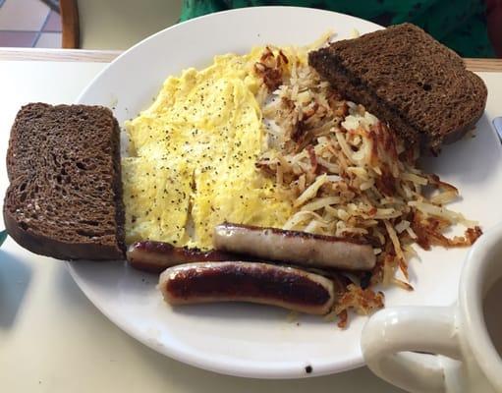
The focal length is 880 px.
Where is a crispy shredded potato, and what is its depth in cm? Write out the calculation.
Position in the image: (351, 177)
Opposite edges: (260, 61), (412, 289)
Size in pixels = sqrt((412 - 260)**2 + (289 - 61)**2) = 274 px
Real size ~ 16.2 cm
Distance = focal length * real size / size in pixels = 880 * 16.2 / 274 = 52.0 cm
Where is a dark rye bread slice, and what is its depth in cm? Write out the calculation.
Position in the image: (407, 83)
Opposite edges: (312, 51), (481, 114)
Size in pixels = sqrt((481 - 312)**2 + (114 - 51)**2) = 180 px
Real size ~ 11.2 cm
Distance = focal length * real size / size in pixels = 880 * 11.2 / 180 = 54.8 cm
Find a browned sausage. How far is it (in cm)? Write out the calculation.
Position in the image: (247, 285)
Opposite edges: (160, 279), (333, 291)
Size in pixels = sqrt((333 - 160)**2 + (291 - 279)**2) = 173 px
Real size ~ 8.8 cm
Distance = focal length * real size / size in pixels = 880 * 8.8 / 173 = 44.8 cm
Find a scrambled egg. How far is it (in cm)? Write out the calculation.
Position in the image: (198, 158)
Opposite edges: (171, 243), (232, 56)
Size in pixels = sqrt((232 - 171)**2 + (243 - 56)**2) = 197 px
Real size ~ 11.9 cm
Distance = focal length * real size / size in pixels = 880 * 11.9 / 197 = 53.2 cm
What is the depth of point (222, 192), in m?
0.516
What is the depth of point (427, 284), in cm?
46.5
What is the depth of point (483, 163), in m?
0.514
